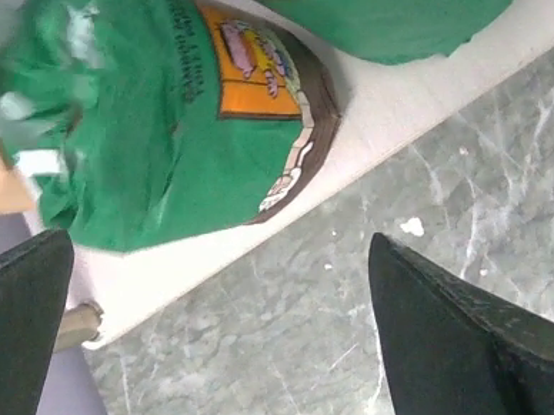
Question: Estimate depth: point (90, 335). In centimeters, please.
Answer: Maybe 38.6 centimetres.

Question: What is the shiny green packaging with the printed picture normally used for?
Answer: It is normally used to hold and protect a product.

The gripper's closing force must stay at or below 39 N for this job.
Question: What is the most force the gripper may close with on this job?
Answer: The gripper may close with at most 39 N.

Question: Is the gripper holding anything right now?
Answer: No, nothing between its fingers.

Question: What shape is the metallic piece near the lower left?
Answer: It is a rounded, cylinder-like shape.

